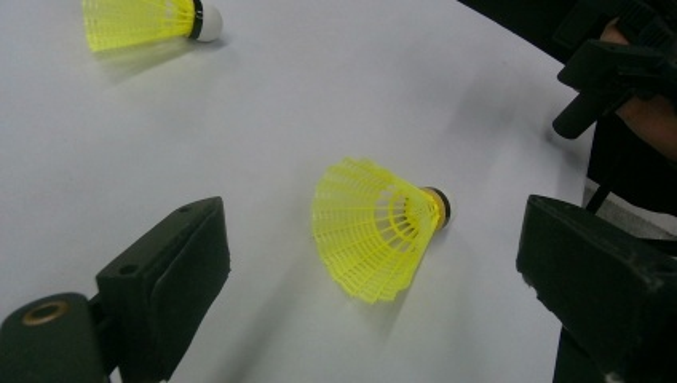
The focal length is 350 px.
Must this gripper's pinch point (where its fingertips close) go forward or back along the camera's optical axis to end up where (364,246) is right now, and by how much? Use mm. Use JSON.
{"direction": "forward", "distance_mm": 73}

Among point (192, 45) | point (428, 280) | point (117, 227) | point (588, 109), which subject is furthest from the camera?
point (588, 109)

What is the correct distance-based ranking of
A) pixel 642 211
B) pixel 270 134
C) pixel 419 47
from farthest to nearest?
pixel 642 211 → pixel 419 47 → pixel 270 134

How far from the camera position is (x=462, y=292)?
7.53 inches

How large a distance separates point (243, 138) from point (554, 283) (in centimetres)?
17.9

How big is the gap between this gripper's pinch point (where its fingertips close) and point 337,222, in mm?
72

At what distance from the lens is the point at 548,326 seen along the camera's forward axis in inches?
7.62

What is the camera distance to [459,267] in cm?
20.0

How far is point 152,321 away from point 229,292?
0.101 m

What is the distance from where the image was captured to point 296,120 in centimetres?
23.3

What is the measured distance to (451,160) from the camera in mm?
253

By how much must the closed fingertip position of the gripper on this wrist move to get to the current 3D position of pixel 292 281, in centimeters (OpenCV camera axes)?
(-3.2, 3.6, 5.5)

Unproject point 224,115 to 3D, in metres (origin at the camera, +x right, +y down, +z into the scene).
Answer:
(-0.072, -0.048, 0.218)

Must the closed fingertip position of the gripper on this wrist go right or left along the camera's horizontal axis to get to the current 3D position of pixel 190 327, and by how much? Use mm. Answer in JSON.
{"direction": "left", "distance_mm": 41}

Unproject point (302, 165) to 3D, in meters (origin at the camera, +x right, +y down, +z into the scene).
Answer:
(-0.022, -0.016, 0.212)

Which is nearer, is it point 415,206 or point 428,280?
point 415,206

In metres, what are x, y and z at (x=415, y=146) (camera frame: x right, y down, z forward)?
(0.056, -0.033, 0.253)

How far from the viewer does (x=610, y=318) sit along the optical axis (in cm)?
6.6

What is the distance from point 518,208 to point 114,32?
0.292 metres

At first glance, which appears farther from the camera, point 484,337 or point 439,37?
point 439,37

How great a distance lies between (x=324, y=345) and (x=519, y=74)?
34.1cm

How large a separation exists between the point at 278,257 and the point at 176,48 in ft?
0.561

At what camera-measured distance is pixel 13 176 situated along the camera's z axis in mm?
161

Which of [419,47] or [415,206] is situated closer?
[415,206]

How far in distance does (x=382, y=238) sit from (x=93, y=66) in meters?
0.204

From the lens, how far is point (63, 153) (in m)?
0.174

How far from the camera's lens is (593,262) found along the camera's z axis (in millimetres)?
70
